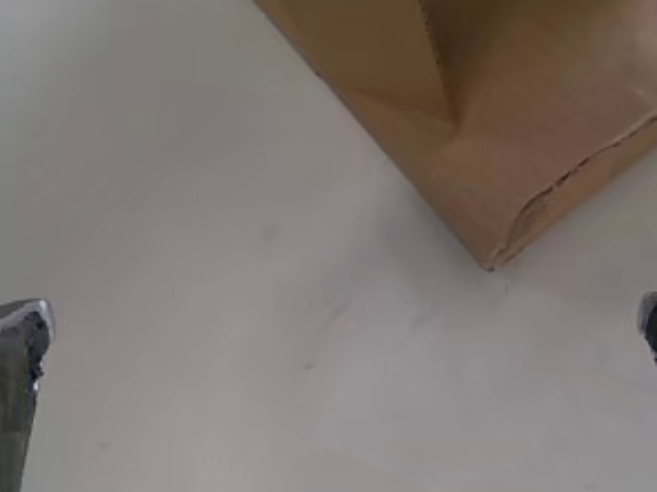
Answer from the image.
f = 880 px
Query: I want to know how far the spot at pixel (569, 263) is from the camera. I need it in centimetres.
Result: 15.7
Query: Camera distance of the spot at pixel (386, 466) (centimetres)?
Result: 15.5
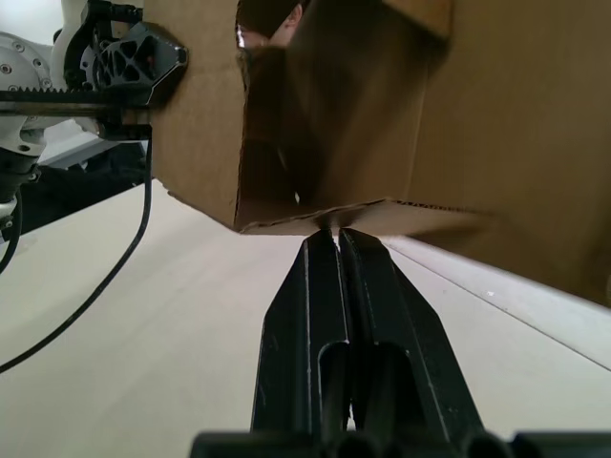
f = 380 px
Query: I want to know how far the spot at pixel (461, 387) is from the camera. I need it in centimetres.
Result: 6.2
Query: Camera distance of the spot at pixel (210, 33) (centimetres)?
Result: 9.3
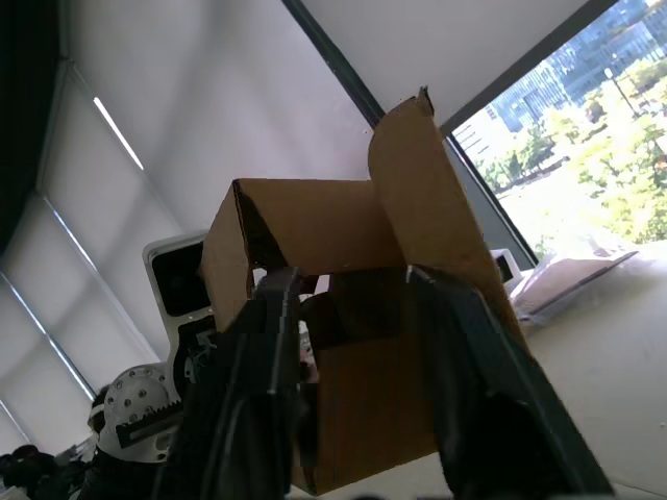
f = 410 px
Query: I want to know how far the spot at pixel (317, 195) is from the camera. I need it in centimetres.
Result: 12.5
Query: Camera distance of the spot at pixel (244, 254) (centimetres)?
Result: 11.9
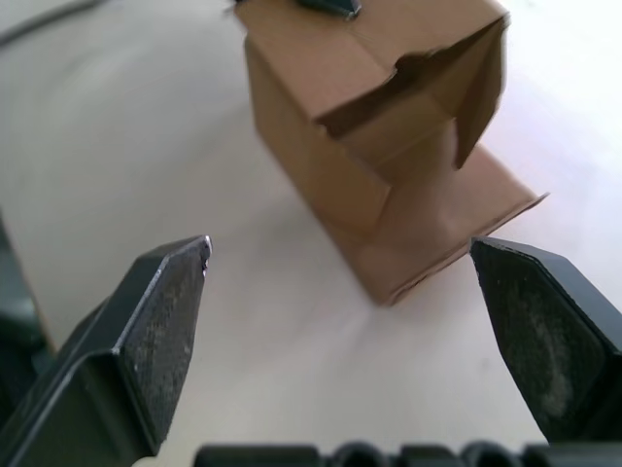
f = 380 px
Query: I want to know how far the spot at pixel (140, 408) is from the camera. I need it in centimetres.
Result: 6.2
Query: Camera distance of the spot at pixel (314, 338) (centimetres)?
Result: 17.2
